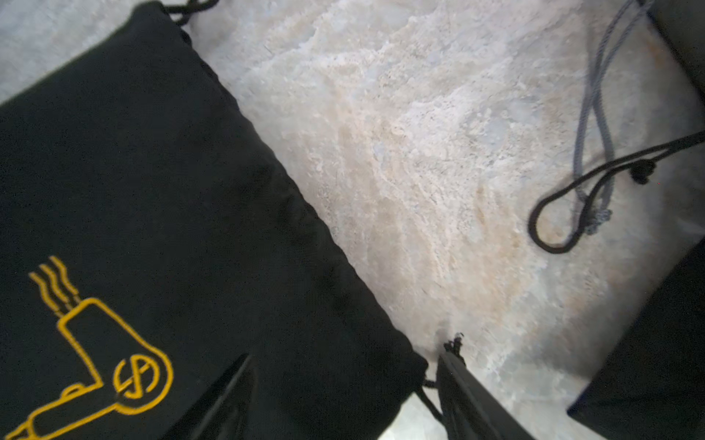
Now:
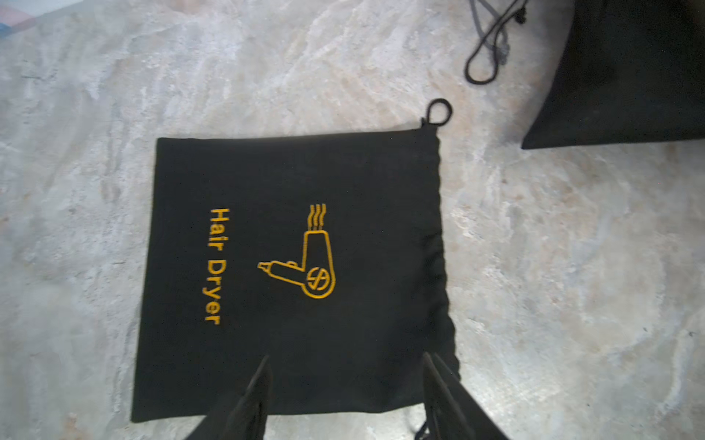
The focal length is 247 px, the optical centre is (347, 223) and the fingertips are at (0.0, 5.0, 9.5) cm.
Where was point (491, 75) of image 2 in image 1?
[564, 241]
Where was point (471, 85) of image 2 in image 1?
[531, 243]
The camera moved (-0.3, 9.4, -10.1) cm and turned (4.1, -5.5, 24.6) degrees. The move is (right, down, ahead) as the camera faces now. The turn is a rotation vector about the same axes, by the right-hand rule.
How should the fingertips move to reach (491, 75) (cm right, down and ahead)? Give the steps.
Same point in image 1: (564, 241)
Lens distortion: small
Corrected for the turn = (564, 241) rotated by (-4.1, 5.5, -24.6) degrees = (598, 155)
Parallax in x = 598 - 491 = 107 px
Pixels from centre = 598 - 347 = 251 px
Depth = (focal length × move right - pixels from centre × move ahead) / parallax = (247 × (-0.3) - 251 × (-10.1)) / 107 = (-74.1 - (-2535.1)) / 107 = 2461 / 107 = 23.0 cm
Right of the camera ≈ 13.4 cm
Down from the camera ≈ -13.0 cm
Offset = (right, down, depth) - fingertips = (13.4, -13.0, 23.0) - (0.0, 5.0, 9.5) = (13.4, -18.0, 13.5) cm
Would closing now pinch that exact spot? no
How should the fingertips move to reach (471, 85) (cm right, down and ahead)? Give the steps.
Same point in image 1: (531, 243)
Lens distortion: small
Corrected for the turn = (531, 243) rotated by (-4.1, 5.5, -24.6) degrees = (564, 173)
Parallax in x = 564 - 471 = 93 px
Pixels from centre = 564 - 347 = 217 px
Depth = (focal length × move right - pixels from centre × move ahead) / parallax = (247 × (-0.3) - 217 × (-10.1)) / 93 = (-74.1 - (-2191.7)) / 93 = 2117.6 / 93 = 22.8 cm
Right of the camera ≈ 11.5 cm
Down from the camera ≈ -12.0 cm
Offset = (right, down, depth) - fingertips = (11.5, -12.0, 22.8) - (0.0, 5.0, 9.5) = (11.5, -17.0, 13.3) cm
Would closing now pinch that exact spot? no
